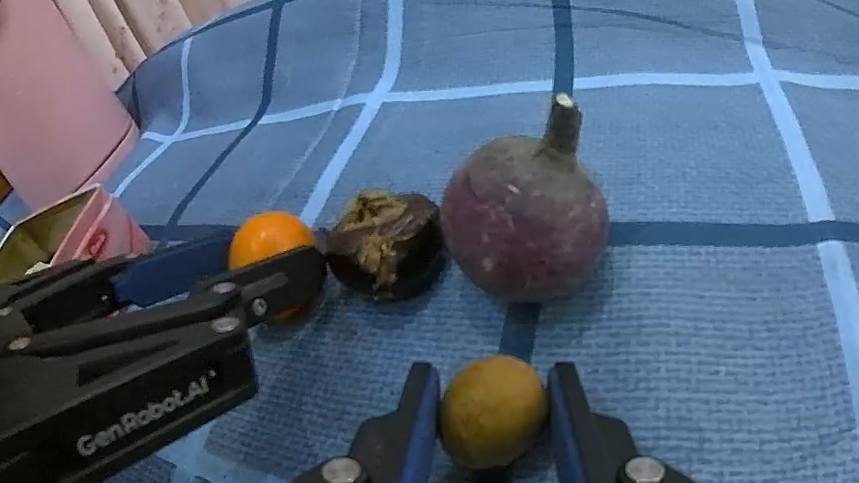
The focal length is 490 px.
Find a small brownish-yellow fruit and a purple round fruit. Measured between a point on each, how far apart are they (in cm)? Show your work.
Small brownish-yellow fruit: at (496, 399), depth ≈ 10.8 cm
Purple round fruit: at (523, 214), depth ≈ 12.7 cm
Difference across the image ≈ 4.4 cm
Depth difference = 12.7 − 10.8 = 1.9 cm
Distance = √(difference across the image² + depth difference²) = √(4.4² + 1.9²) = 4.8 cm
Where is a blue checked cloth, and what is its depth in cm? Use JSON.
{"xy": [822, 301], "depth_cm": 12.6}
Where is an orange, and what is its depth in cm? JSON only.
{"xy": [272, 232], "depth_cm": 16.5}
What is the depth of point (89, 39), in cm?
65.3
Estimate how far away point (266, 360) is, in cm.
16.2
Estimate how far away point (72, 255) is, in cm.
17.8
